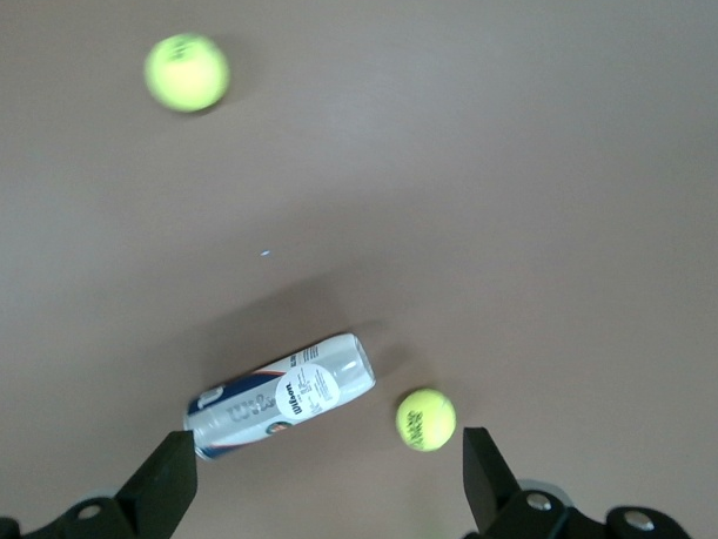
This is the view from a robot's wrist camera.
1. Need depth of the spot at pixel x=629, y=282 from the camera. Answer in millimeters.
about 553 millimeters
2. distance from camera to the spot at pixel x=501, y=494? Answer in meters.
about 0.114 meters
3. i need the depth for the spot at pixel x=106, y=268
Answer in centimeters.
about 52.1 centimeters
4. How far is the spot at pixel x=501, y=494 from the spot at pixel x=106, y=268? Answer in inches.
about 20.7 inches
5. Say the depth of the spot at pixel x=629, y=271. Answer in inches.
about 21.6 inches
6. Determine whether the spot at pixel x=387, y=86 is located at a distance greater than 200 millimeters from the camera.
yes
